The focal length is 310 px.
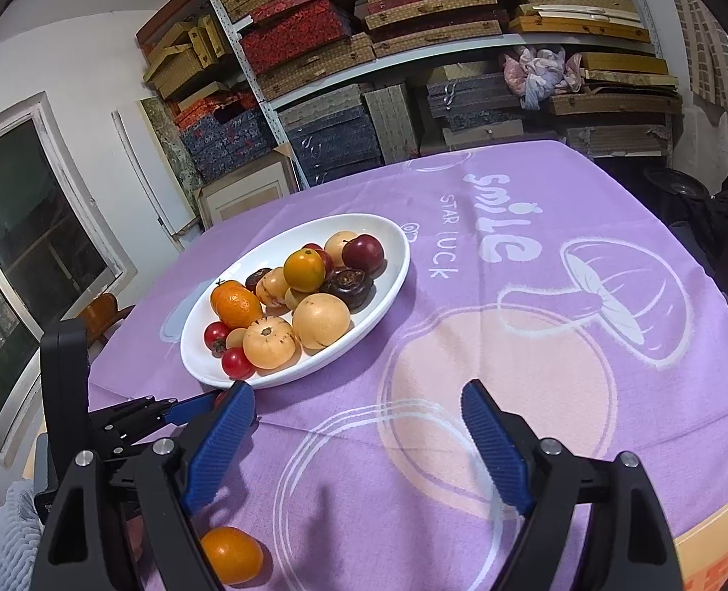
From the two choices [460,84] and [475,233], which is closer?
[475,233]

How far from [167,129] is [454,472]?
1929mm

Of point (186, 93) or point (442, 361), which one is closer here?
point (442, 361)

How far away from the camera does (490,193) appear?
0.38 m

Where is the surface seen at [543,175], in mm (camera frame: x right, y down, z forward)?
(271, -183, 381)

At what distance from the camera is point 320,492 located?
0.16m

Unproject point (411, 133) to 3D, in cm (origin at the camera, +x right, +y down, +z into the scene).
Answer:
(20.8, -70.0, 118.3)

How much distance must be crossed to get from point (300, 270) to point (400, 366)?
0.12 metres

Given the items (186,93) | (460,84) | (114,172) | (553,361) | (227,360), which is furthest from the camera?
(186,93)

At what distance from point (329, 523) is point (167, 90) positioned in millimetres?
1948

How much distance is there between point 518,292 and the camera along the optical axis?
229 mm

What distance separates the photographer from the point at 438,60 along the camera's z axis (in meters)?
1.00

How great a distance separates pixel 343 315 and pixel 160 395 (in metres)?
0.24

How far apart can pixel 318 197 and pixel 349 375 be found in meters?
0.47

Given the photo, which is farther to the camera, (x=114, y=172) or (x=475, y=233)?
(x=114, y=172)

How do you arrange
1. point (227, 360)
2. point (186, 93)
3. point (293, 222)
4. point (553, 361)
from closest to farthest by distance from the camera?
1. point (553, 361)
2. point (227, 360)
3. point (293, 222)
4. point (186, 93)

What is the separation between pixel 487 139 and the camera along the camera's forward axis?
3.512 feet

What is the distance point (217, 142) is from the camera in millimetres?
1382

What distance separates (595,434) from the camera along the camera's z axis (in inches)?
4.87

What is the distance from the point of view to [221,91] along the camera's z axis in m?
1.34

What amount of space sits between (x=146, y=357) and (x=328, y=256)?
1.046 ft

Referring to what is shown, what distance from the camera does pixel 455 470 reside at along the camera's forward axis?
5.67 inches

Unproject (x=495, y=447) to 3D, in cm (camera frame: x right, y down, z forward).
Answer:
(4.1, 4.7, 8.1)
